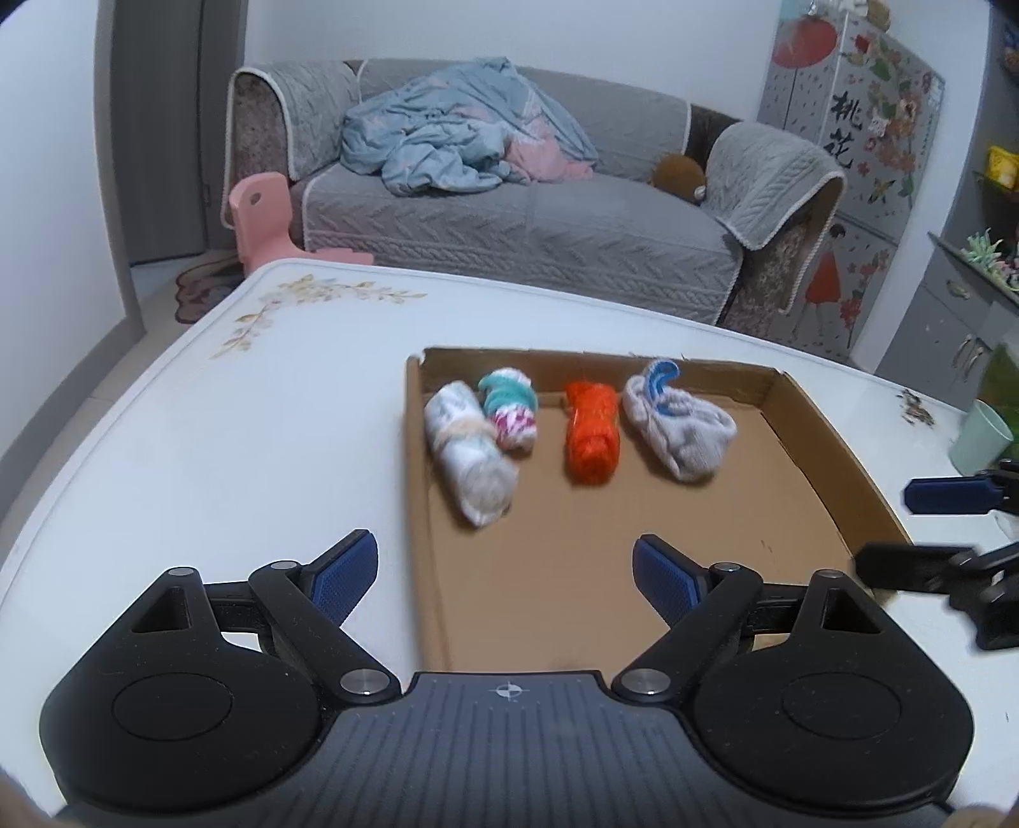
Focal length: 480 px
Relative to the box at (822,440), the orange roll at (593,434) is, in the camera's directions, 21 cm to the left, 1 cm up and 3 cm back.
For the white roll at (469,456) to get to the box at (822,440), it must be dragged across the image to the right.
